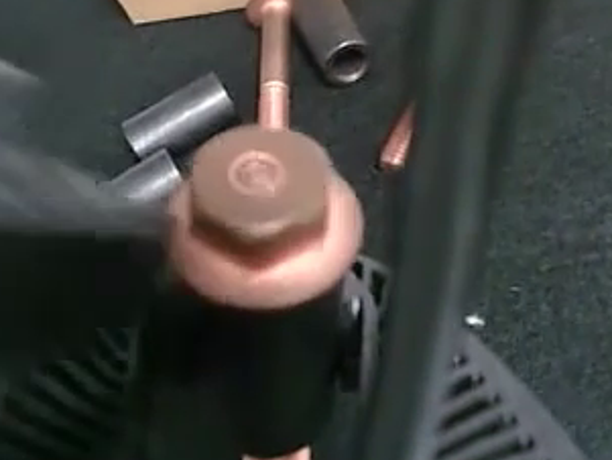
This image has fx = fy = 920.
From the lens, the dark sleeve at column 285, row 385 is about 11.5 centimeters away.
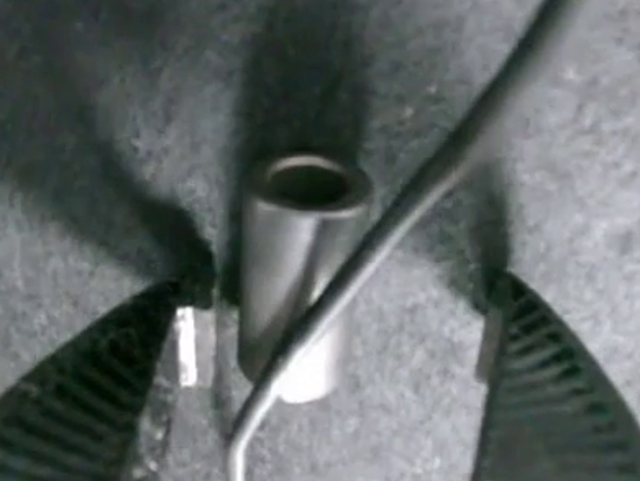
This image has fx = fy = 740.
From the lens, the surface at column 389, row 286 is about 15.0 centimeters away.
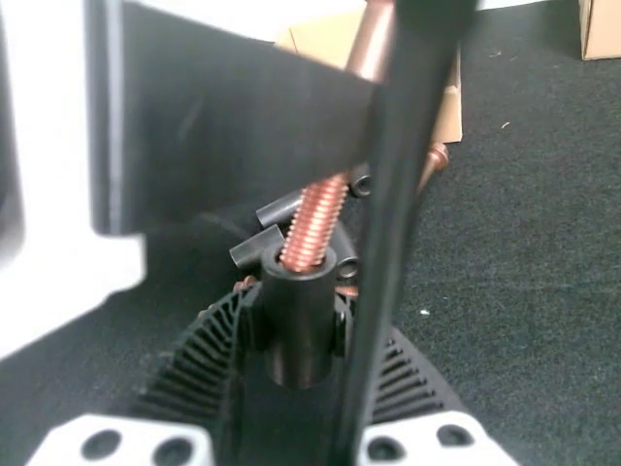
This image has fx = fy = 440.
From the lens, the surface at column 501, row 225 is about 22.9 centimeters away.
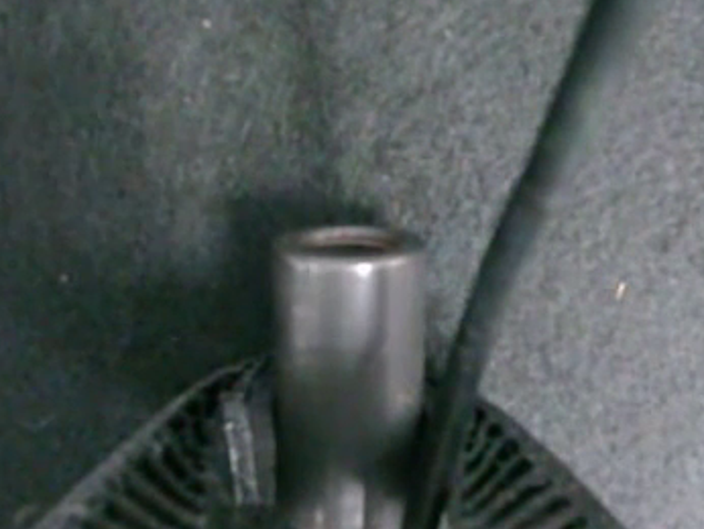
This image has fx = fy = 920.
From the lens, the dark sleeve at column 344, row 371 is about 10.5 centimeters away.
